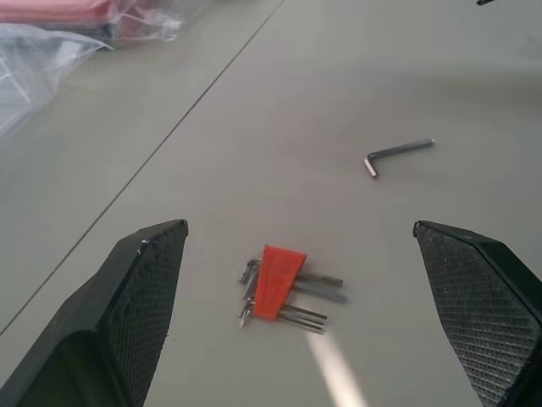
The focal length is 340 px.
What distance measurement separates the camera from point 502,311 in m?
0.064

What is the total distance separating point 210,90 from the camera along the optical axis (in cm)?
37.7

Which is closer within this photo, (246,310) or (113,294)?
(113,294)

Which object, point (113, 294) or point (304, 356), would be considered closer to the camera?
point (113, 294)

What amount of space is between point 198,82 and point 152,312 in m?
0.364

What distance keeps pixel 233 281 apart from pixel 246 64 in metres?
0.289

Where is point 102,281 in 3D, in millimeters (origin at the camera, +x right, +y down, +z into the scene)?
(-32, 14, 64)

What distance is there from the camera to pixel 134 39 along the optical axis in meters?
0.432

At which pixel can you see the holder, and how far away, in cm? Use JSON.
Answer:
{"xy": [280, 283], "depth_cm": 21.6}

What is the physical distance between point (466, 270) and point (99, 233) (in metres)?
0.257

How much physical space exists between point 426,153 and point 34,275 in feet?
1.062

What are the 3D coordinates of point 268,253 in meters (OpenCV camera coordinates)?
(-0.002, 0.032, 0.229)

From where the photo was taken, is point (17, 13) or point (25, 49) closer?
point (25, 49)

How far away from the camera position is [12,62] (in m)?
0.349

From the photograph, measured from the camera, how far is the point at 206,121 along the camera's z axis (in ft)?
1.116

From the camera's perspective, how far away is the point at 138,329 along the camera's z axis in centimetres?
6.7

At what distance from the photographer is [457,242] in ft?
0.261

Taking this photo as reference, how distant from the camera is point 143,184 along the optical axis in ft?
0.951
